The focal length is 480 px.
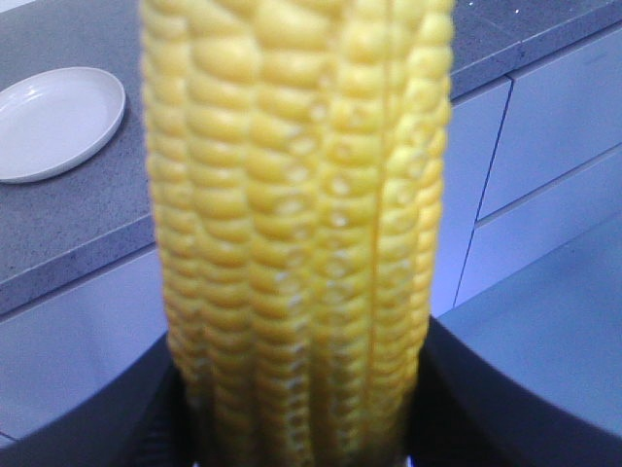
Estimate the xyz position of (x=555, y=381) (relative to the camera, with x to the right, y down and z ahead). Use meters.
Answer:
(0.657, 0.431, 1.233)

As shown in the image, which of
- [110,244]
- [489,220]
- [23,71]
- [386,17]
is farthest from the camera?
[489,220]

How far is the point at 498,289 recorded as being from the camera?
136.5 cm

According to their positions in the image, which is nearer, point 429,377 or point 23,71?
point 429,377

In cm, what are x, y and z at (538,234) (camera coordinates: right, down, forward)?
(61.6, 5.6, 123.4)

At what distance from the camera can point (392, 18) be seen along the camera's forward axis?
0.065m

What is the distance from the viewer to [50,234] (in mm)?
514

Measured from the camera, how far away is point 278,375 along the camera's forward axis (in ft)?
0.264

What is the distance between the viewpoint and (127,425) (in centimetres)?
7.0

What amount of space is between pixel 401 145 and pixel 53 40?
87.6cm

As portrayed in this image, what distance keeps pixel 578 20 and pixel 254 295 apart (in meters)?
0.812

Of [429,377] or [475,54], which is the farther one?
[475,54]

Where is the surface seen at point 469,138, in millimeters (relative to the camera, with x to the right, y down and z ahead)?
(270, -117, 758)

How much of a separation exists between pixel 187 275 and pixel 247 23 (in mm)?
40

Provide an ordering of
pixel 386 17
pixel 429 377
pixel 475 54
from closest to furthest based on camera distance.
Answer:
pixel 386 17, pixel 429 377, pixel 475 54

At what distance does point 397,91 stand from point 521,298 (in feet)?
4.750

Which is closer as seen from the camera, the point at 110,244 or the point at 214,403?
the point at 214,403

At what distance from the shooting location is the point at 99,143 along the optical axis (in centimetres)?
56.5

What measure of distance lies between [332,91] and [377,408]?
0.184 feet

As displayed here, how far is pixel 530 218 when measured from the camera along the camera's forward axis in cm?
113.7

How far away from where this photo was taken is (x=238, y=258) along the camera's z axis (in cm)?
7.4

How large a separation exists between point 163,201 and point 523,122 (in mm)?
800

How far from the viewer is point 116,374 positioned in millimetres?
714
